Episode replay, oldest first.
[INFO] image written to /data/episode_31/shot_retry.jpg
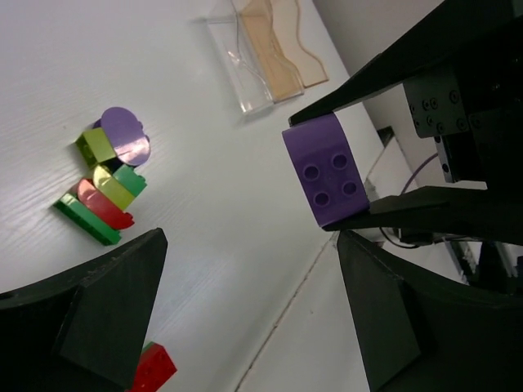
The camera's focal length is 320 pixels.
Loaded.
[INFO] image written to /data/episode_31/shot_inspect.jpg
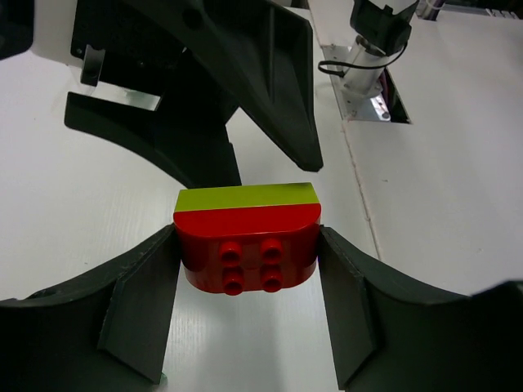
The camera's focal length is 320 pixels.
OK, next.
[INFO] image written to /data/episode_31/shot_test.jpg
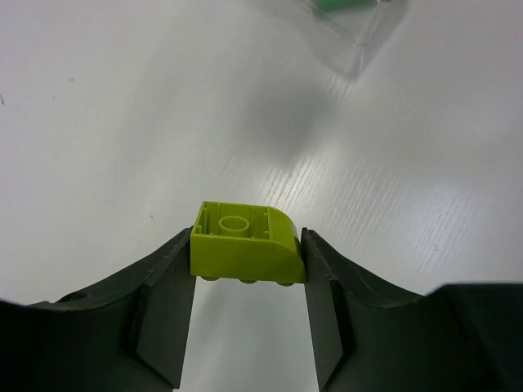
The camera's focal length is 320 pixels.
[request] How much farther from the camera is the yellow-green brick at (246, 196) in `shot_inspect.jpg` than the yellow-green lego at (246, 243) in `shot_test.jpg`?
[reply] 2.1 cm
